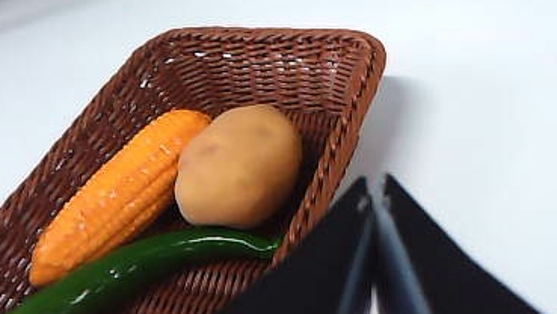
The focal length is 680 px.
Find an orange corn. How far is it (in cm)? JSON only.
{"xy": [130, 189], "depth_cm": 40.1}
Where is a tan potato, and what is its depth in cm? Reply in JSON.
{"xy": [240, 163], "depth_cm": 38.3}
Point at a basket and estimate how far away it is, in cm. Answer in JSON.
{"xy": [319, 76], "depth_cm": 48.1}
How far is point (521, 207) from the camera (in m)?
0.411
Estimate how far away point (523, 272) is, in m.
0.378
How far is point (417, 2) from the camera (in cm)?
60.4
